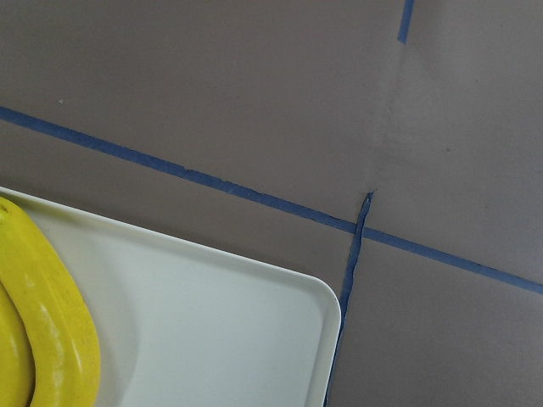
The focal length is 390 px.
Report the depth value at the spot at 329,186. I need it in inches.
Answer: about 14.4 inches
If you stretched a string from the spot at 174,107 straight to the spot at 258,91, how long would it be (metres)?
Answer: about 0.077 metres
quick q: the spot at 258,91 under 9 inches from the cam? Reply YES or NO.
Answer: NO
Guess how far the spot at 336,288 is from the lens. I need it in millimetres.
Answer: about 354 millimetres
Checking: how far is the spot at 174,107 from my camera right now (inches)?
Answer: about 13.3 inches
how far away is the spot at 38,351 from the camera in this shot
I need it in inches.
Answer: about 10.1 inches
